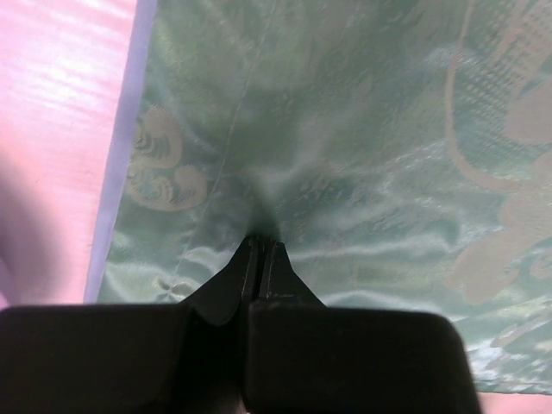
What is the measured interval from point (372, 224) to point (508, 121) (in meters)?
0.062

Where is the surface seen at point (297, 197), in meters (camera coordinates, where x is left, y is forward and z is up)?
(-0.008, 0.131, 0.005)

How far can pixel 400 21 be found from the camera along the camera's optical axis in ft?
0.305

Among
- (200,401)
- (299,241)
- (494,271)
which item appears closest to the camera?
(200,401)

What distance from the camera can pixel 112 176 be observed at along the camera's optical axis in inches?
4.59

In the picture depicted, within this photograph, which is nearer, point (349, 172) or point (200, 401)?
point (200, 401)

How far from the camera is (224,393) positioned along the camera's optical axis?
6.7 centimetres

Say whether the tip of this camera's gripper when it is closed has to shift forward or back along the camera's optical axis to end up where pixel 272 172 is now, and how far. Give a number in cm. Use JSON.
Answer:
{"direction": "back", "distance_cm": 2.7}

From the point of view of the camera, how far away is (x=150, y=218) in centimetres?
13.1

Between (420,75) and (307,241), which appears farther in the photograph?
(307,241)

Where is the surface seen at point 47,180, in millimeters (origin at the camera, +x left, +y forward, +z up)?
(78, 115, 10)

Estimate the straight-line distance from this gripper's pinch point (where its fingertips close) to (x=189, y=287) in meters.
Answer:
0.040

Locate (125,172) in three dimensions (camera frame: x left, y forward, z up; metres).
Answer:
(0.052, 0.116, 0.013)

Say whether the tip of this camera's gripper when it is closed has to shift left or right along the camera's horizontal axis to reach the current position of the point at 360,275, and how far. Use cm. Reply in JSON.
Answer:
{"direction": "right", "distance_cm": 4.8}

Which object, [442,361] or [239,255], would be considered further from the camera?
[239,255]

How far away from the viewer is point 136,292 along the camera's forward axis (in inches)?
6.11

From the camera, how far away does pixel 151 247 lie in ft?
0.462

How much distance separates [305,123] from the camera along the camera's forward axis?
0.363ft

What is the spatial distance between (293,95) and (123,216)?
0.078 metres

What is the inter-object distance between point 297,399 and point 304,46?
0.091 meters

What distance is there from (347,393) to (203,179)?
101 millimetres

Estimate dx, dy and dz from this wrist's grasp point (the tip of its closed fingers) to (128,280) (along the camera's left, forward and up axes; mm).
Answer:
(60, 1, -15)

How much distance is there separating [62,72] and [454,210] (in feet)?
0.496

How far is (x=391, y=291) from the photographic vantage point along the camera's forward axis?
0.593 ft

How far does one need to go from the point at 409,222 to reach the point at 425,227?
1.0 cm

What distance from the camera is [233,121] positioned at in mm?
107

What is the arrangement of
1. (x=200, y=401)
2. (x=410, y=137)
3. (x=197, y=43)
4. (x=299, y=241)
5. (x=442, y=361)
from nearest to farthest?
1. (x=442, y=361)
2. (x=200, y=401)
3. (x=197, y=43)
4. (x=410, y=137)
5. (x=299, y=241)
